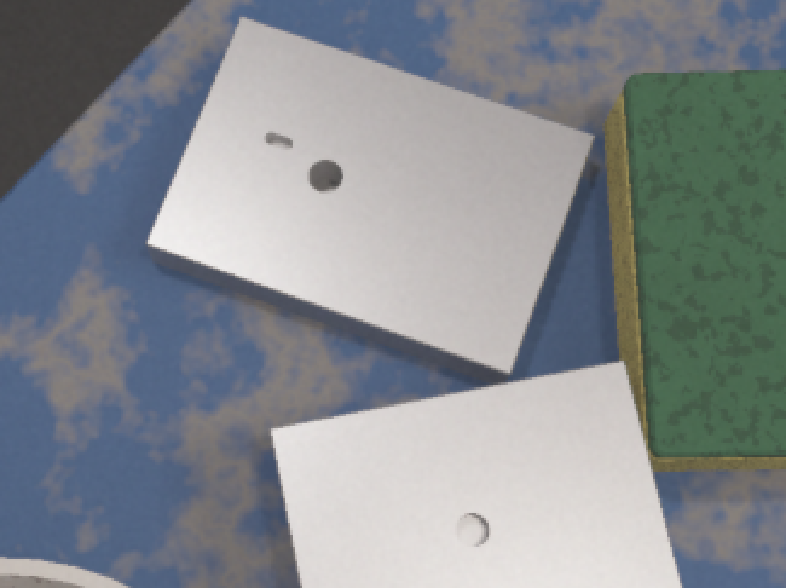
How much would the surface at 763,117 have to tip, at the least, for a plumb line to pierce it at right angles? ~0 deg
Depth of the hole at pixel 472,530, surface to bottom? ~7 mm
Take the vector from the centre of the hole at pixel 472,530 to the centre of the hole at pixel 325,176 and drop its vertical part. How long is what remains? ~116 mm
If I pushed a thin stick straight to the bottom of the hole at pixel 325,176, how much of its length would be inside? ~16 mm
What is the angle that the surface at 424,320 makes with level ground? ~0 deg
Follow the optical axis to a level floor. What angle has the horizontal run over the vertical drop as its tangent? ~17 deg
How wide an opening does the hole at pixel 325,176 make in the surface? ~11 mm
